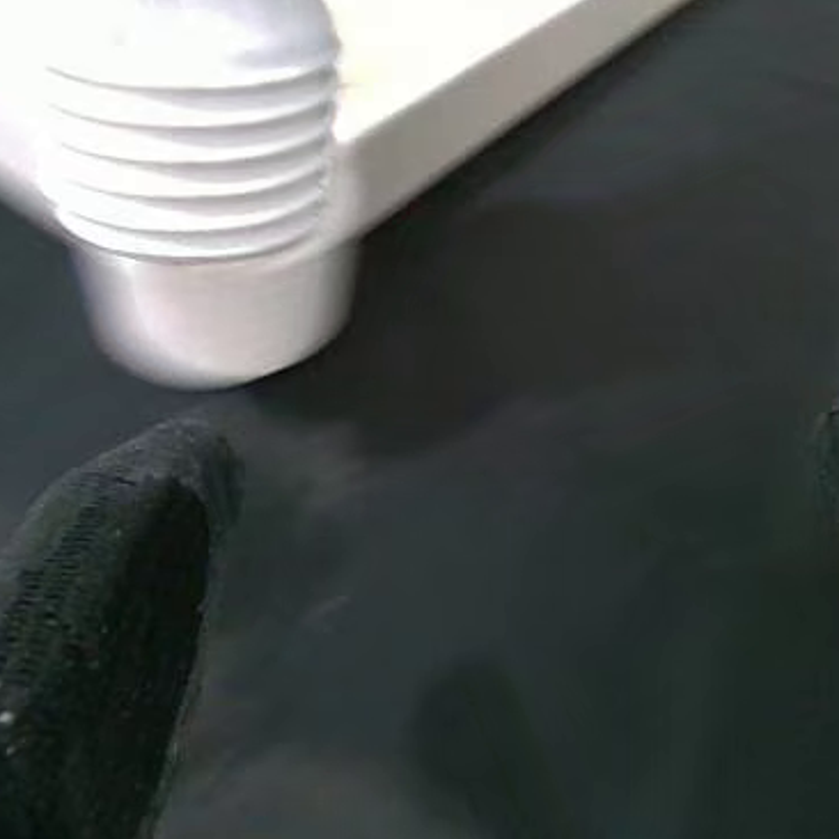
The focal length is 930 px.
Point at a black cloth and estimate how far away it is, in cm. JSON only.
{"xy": [528, 681], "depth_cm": 19.6}
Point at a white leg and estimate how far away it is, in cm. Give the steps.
Location: (193, 58)
Opposite edges: (49, 93), (335, 77)
Size in the image = √((335 - 49)² + (93 - 77)²) = 286 px
Physical size ≈ 4.7 cm
Distance = focal length × physical size / size in the image = 930 × 4.7 / 286 = 15.3 cm
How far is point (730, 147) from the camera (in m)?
0.364
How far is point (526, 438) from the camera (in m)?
0.244
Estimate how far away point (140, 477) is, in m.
0.082
